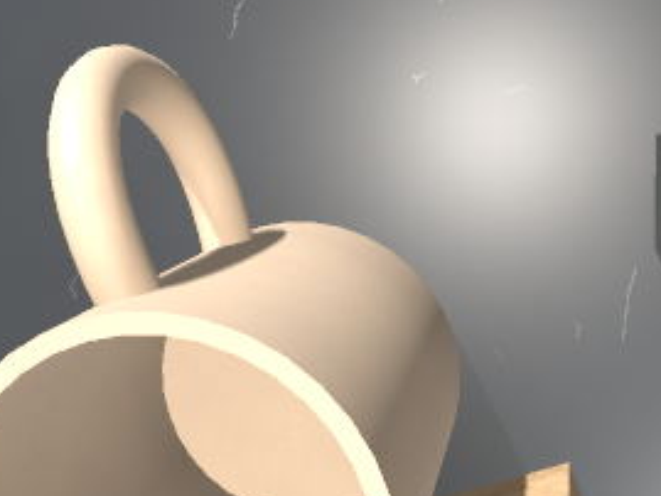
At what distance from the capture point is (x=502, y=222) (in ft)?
0.77

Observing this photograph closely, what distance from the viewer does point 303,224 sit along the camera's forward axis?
0.785 feet

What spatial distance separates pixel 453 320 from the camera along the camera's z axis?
0.24m

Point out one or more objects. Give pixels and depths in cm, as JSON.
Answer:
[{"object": "mug", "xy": [205, 448], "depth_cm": 25.0}]

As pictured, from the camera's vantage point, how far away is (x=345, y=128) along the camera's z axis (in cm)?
23.9

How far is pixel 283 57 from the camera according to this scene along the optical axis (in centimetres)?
24.0
